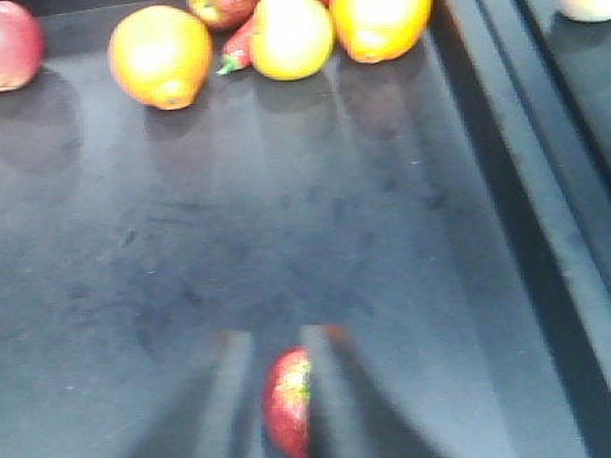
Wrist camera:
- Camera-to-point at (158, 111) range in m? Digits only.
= 0.671
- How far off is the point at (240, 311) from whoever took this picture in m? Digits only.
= 0.540
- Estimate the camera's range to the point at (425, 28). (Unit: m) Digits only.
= 0.705
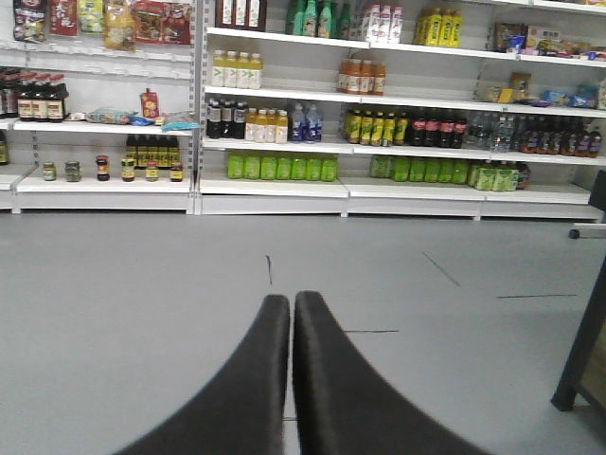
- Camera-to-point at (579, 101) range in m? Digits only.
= 3.078
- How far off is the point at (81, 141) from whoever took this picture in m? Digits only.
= 2.759
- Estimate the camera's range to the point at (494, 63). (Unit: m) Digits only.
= 3.023
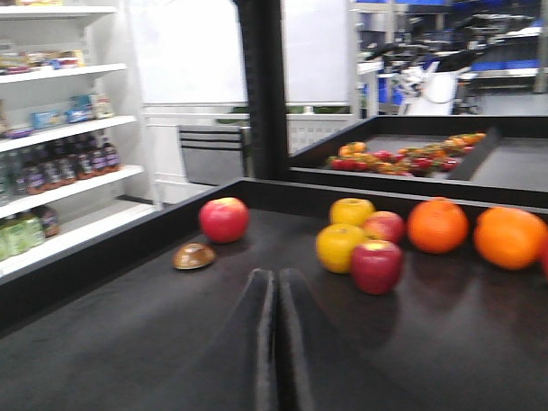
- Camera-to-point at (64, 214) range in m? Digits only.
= 2.663
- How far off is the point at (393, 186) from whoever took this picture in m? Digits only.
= 0.959
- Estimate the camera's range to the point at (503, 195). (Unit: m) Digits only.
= 0.841
